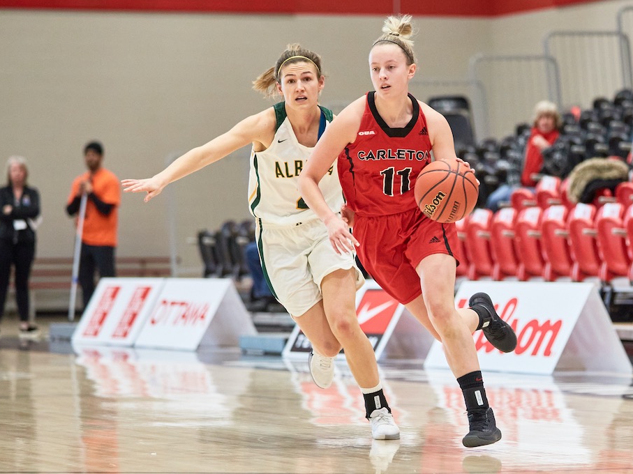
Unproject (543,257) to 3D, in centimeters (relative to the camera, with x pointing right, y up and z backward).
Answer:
(200, -18, -1861)

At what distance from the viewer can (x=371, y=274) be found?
32.2ft

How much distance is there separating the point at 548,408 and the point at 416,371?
4.71m

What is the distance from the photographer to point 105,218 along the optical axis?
2555cm

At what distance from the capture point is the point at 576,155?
20.7 meters

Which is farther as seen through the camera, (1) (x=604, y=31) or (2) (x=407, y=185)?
(1) (x=604, y=31)

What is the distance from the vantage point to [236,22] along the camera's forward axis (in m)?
38.0

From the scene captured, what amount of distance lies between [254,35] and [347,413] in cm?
2706

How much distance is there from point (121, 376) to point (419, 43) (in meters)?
24.5

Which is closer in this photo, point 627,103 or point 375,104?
point 375,104

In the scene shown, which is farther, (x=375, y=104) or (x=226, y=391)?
(x=226, y=391)

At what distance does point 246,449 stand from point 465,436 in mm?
1001

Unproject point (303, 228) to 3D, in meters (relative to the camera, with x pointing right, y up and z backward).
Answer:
(-0.06, 0.04, -10.12)

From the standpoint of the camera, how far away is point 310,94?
987 centimetres

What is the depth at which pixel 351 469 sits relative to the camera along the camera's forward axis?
313 inches

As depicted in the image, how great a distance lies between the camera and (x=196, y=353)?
2078 cm

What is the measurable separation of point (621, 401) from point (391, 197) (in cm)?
328

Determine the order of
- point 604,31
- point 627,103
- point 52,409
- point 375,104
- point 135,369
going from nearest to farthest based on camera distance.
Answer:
1. point 375,104
2. point 52,409
3. point 135,369
4. point 627,103
5. point 604,31

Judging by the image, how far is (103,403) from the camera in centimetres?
1250

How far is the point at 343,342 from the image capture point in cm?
952

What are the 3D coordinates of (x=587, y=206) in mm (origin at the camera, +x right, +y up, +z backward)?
(2265, 253, -17638)

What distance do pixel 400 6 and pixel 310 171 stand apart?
30.3 m

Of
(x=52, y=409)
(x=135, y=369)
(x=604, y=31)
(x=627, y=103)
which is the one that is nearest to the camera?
(x=52, y=409)
